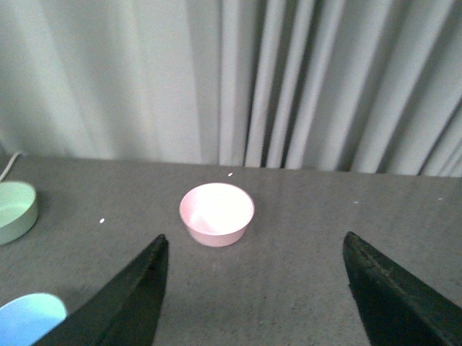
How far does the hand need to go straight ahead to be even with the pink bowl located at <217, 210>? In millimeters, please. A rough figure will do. The pink bowl located at <217, 210> is 347 mm ahead.
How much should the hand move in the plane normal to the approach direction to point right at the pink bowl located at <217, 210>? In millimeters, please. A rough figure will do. The alignment correction needed for the pink bowl located at <217, 210> in the end effector's frame is 34 mm left and 247 mm down.
